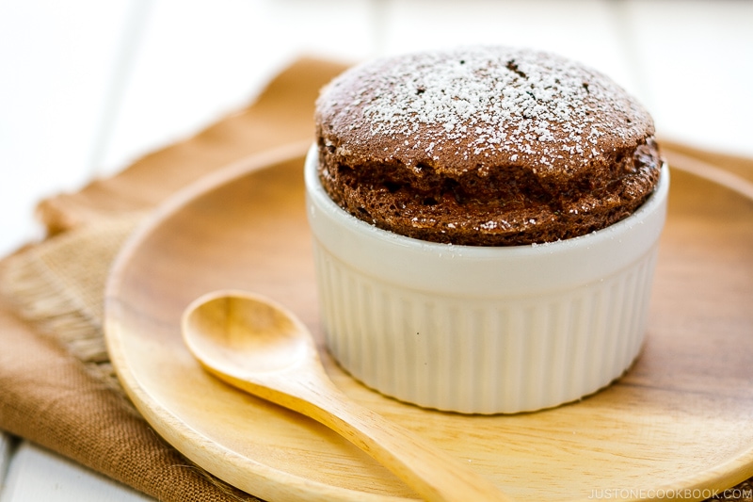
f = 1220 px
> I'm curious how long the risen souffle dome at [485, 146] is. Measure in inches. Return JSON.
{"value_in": 3.4}
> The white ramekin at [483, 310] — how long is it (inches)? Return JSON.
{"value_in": 3.3}
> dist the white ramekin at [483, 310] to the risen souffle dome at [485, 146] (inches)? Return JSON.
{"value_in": 1.6}
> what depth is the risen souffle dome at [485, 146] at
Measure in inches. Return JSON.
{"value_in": 11.8}
